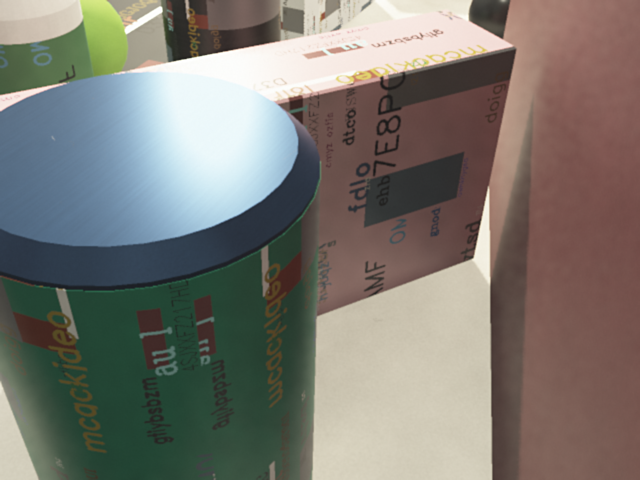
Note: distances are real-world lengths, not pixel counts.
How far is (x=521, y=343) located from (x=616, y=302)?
0.272 ft

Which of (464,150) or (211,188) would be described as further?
(464,150)

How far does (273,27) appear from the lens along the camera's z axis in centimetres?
31.2

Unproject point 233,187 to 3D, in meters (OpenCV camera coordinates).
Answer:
(-0.014, -0.008, 0.114)

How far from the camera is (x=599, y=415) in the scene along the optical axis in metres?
0.112

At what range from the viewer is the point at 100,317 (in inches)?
4.11

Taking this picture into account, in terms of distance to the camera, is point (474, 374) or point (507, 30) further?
point (507, 30)

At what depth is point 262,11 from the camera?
11.87 inches

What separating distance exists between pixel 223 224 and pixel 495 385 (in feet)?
0.494

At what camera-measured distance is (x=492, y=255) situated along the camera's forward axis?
28.4 centimetres

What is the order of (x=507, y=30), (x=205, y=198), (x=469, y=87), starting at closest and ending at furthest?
(x=205, y=198) < (x=469, y=87) < (x=507, y=30)

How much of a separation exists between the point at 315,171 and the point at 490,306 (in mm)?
164

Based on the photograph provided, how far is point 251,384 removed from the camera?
0.126 m

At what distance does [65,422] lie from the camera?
0.402 feet

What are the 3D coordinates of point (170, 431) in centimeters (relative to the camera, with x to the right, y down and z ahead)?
(-2.6, 3.3, 12.3)

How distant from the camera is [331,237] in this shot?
24.3 cm

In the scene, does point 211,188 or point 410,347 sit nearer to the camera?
point 211,188

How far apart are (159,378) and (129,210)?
28 mm

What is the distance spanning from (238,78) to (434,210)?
92 millimetres

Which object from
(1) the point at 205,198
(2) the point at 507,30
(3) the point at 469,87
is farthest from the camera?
(2) the point at 507,30

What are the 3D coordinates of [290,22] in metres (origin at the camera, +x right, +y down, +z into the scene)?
(-0.018, -0.134, 0.434)

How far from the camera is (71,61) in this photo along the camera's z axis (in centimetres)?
32.0

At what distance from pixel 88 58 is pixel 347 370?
0.199 meters
